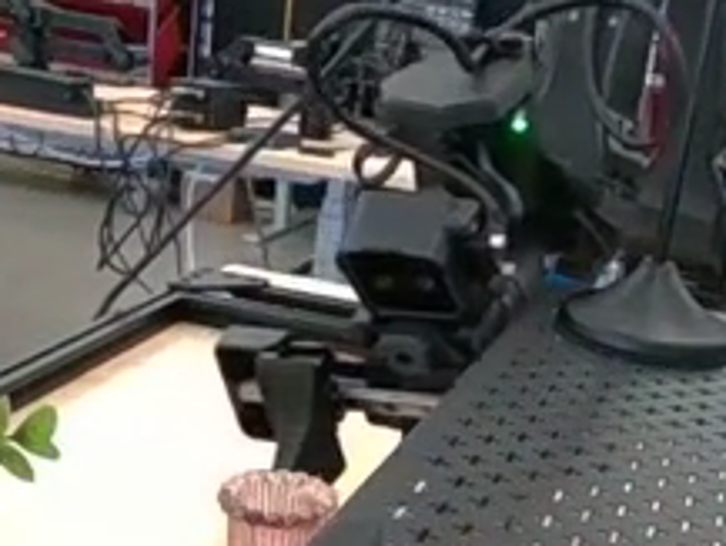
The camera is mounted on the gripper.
For this image, is point x=473, y=75 less than 20 centimeters away from the camera?
1) No
2) Yes
1

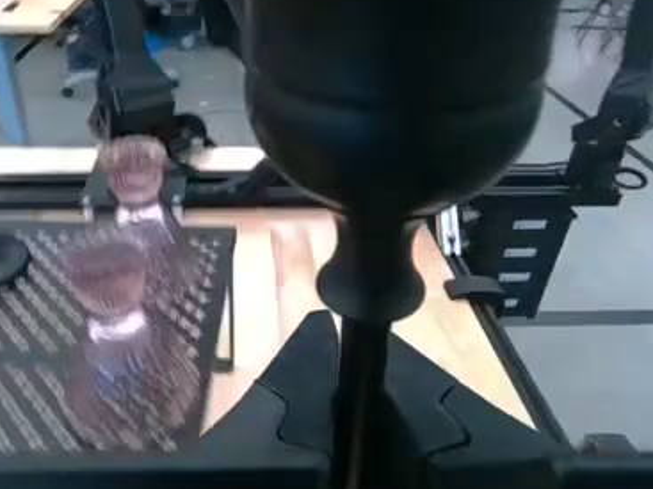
For this image, is point x=292, y=47 less than 10 centimeters away from the camera?
1) No
2) Yes
2

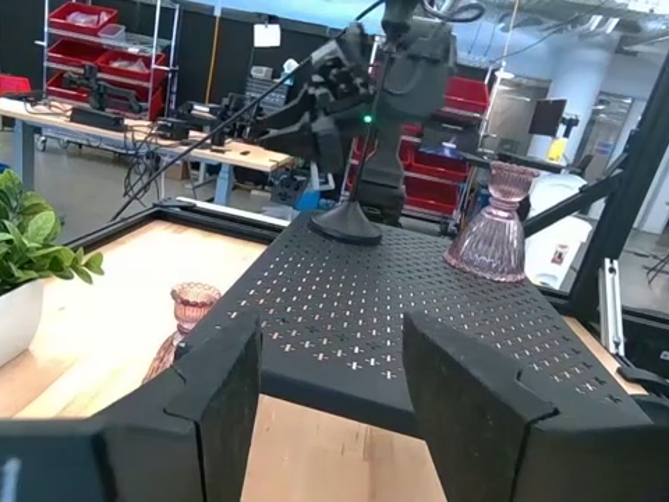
For this image, is point x=208, y=435 less than 10 centimeters away from the camera?
1) No
2) Yes
2

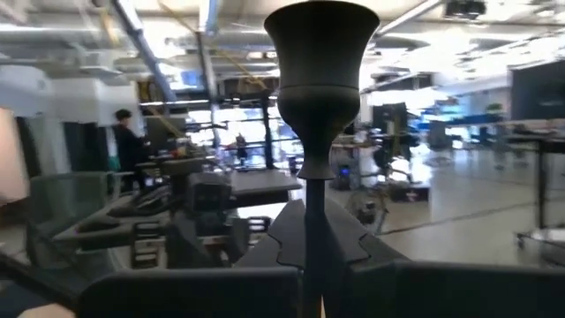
For this image, is point x=17, y=128 less than 860 centimeters away from the camera?
1) Yes
2) No
1

